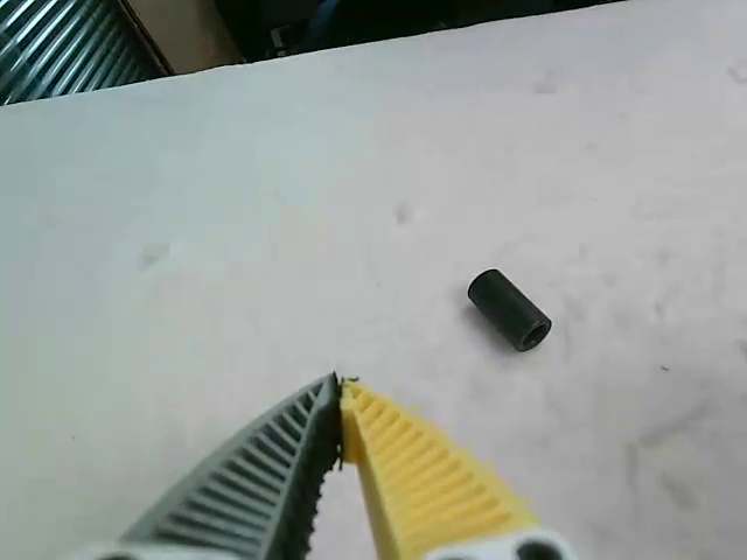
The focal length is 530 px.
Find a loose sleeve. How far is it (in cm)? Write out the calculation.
Location: (510, 309)
Edges: (475, 278), (540, 342)
Span in pixels = √((540 - 475)² + (342 - 278)²) = 91 px
Actual span ≈ 3.7 cm
Depth = focal length × actual span / span in pixels = 530 × 3.7 / 91 = 21.5 cm
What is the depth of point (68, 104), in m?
0.42
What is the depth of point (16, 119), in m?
0.42
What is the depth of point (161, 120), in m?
0.39
